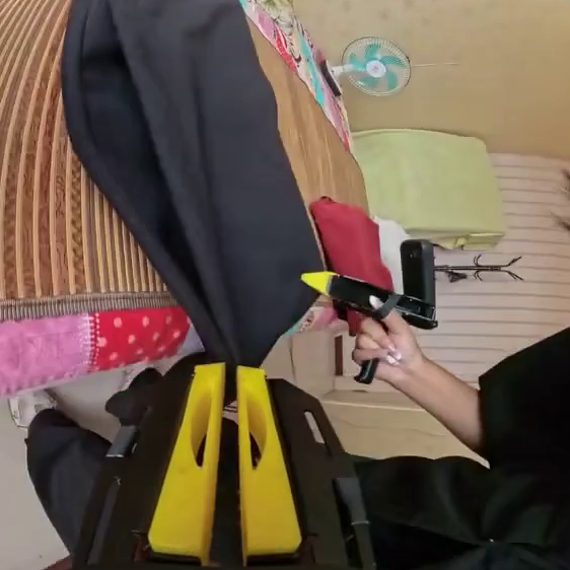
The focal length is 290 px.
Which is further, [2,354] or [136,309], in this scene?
[136,309]

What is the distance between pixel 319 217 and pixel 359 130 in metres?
1.805

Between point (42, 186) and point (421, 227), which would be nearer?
point (42, 186)

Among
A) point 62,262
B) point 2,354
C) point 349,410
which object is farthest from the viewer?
point 349,410

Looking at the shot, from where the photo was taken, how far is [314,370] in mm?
2088

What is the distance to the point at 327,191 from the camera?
0.806m

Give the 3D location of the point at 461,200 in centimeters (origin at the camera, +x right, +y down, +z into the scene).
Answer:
(128.8, -68.8, 193.3)

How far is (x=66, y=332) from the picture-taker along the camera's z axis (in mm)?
158

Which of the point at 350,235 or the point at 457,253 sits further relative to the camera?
the point at 457,253

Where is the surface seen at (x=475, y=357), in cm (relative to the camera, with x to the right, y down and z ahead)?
(161.1, 47.6, 210.6)

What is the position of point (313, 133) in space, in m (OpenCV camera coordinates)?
(0.093, -0.433, 0.788)

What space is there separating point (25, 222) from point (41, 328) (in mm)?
73

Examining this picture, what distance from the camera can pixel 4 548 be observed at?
273 millimetres

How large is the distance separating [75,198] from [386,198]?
7.074ft

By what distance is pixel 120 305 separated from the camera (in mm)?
199

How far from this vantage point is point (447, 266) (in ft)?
6.966

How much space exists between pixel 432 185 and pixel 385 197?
0.371 m

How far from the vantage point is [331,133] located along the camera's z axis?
1.010 meters

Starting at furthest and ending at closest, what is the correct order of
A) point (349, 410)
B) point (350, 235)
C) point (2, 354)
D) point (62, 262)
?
point (349, 410) → point (350, 235) → point (62, 262) → point (2, 354)

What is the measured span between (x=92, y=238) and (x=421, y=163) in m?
2.322

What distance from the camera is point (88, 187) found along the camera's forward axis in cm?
19.0

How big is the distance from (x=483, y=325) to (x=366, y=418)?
1.363 metres

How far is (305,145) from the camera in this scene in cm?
70.7
